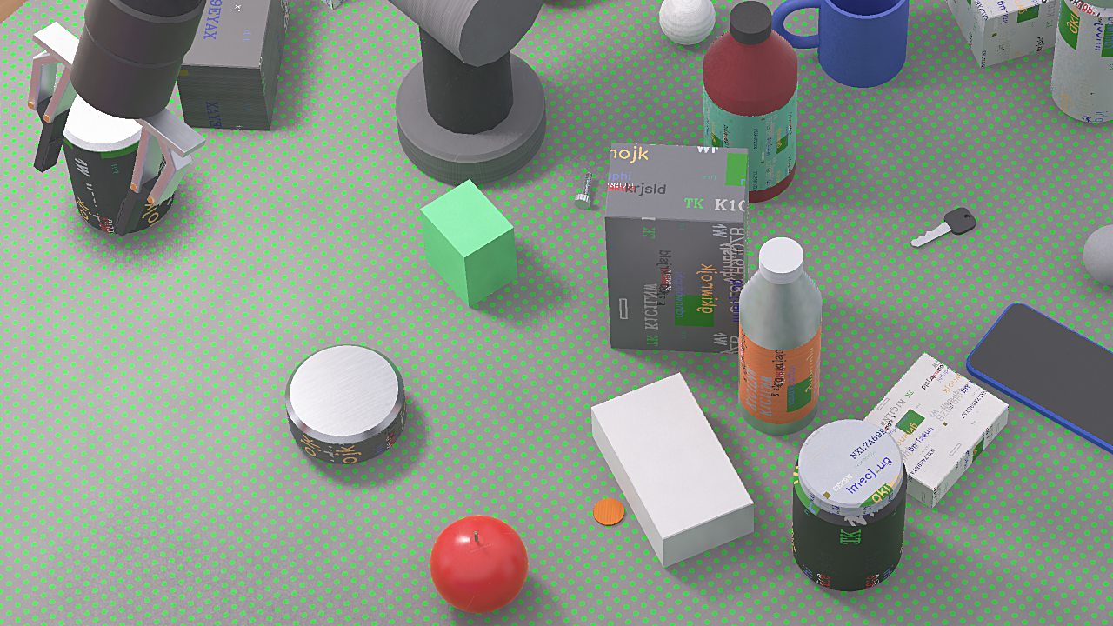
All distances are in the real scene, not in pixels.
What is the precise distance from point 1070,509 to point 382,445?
1.595ft

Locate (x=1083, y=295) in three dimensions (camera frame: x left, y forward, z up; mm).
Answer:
(-383, 2781, 13)

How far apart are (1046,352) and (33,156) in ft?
2.539

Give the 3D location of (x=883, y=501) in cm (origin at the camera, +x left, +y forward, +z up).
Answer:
(-21.8, 256.1, -12.6)

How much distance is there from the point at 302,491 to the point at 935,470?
446 millimetres

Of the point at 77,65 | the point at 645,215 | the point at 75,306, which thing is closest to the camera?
the point at 77,65

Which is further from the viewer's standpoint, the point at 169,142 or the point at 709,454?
the point at 709,454

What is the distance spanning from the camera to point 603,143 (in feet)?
9.437

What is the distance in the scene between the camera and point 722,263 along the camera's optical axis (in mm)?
2672

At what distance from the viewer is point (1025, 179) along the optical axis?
2843 millimetres

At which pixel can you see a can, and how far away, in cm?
[346, 403], 270.9 cm

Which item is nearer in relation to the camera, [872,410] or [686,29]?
[872,410]

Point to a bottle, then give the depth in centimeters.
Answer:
(753, 98), 273.9 centimeters

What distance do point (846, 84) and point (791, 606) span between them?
18.04 inches

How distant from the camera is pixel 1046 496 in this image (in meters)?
2.684

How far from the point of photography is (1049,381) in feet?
8.956

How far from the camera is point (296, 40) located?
294.5 centimetres

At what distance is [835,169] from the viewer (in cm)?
285.5

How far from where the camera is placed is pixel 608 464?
8.896 ft
